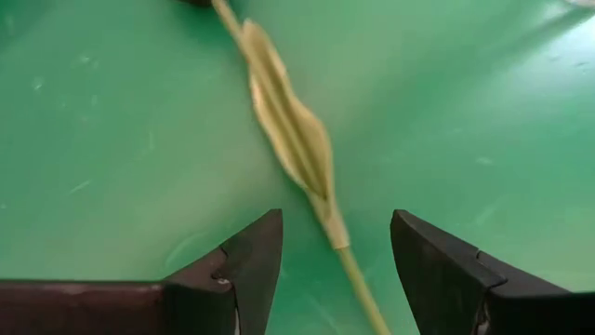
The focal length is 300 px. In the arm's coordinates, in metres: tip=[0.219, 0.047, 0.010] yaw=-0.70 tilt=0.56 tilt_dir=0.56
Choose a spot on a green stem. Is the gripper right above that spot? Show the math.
Green stem: pixel (324, 219)
Where the gripper would land: (310, 224)
Error right in the picture: about 0.007 m
Error up in the picture: about 0.002 m
Picture right, in the arm's axes = (cos(yaw), sin(yaw)) = (cos(-0.70), sin(-0.70)) = (0.765, -0.644)
Picture up, in the arm's axes = (-sin(yaw), cos(yaw)) = (0.644, 0.765)
Move = error right * picture right + error up * picture up = 0.007 * (0.765, -0.644) + 0.002 * (0.644, 0.765) = (0.007, -0.003) m
Target = tip + move = (0.219, 0.047) + (0.007, -0.003) = (0.226, 0.044) m
Distance to move = sqrt(0.007^2 + (-0.003)^2) = 0.008 m
Lined up (within 0.02 m)? 0.008 < 0.02, so yes
